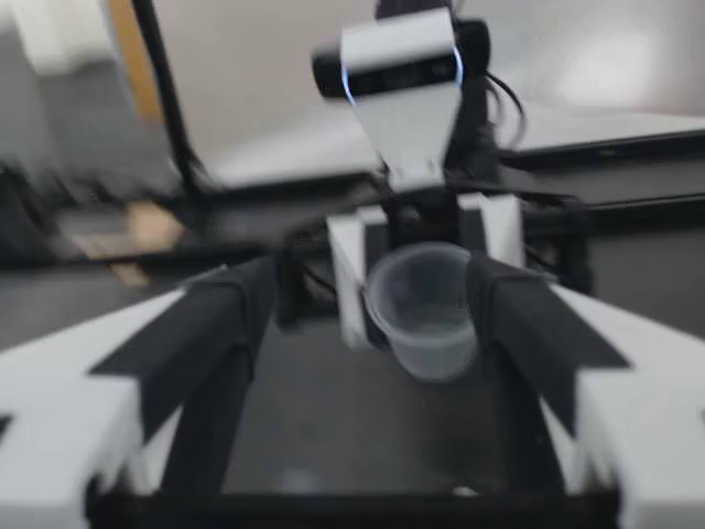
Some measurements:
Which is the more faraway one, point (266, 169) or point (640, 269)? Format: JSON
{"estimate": "point (266, 169)"}
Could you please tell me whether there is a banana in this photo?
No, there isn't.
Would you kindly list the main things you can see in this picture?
A clear plastic cup, black and white gripper fingers, another black and white robotic device, dark cables and a dark surface.
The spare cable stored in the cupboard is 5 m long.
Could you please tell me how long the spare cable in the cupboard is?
5 m
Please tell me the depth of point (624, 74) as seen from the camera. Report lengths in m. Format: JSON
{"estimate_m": 0.930}
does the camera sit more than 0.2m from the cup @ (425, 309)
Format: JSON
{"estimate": true}
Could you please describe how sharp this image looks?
Rather blurry
